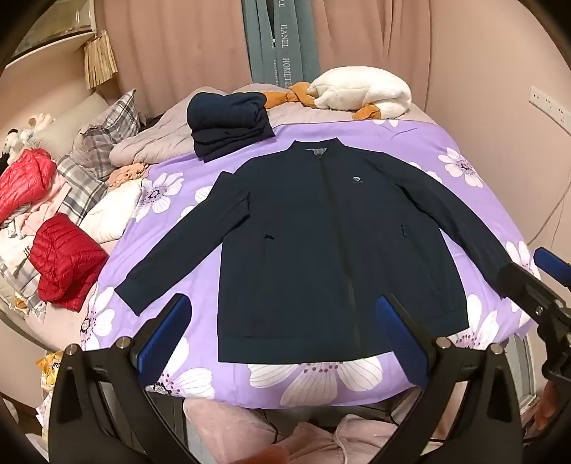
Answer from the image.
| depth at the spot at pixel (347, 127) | 84.5 centimetres. |
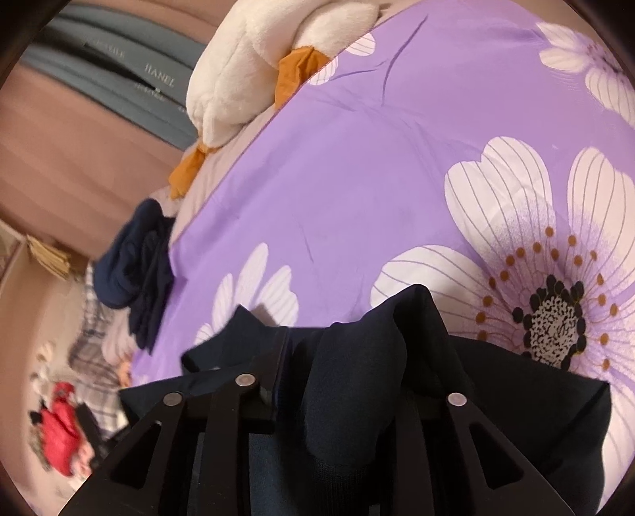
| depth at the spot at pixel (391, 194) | 17.4 centimetres. |
